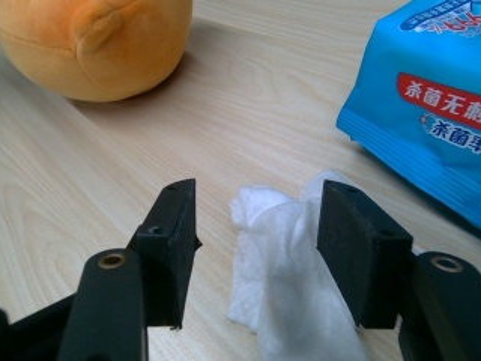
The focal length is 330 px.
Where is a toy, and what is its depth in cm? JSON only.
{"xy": [96, 48], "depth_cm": 19.1}
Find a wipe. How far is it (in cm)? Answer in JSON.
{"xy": [442, 112], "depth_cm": 11.9}
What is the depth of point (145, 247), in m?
0.071
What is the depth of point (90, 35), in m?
0.184
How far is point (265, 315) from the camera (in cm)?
12.9
